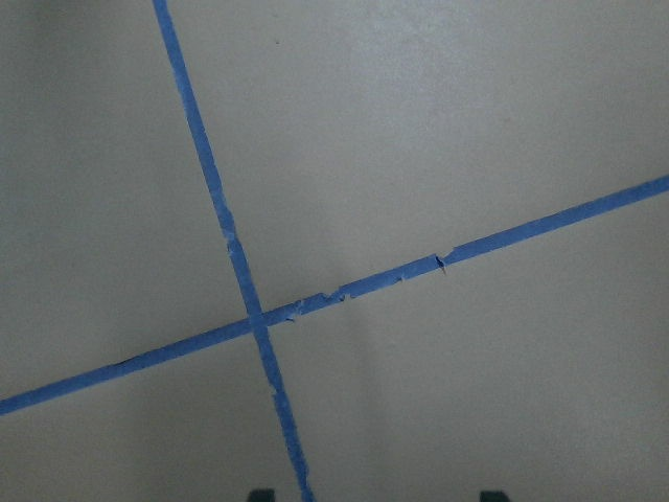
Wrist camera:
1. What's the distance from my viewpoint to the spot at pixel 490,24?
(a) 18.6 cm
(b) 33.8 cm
b
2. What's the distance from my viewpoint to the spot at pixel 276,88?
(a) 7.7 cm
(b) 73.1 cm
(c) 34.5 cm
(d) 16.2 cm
c
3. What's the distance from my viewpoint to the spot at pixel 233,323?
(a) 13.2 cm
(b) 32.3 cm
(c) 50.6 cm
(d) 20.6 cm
b
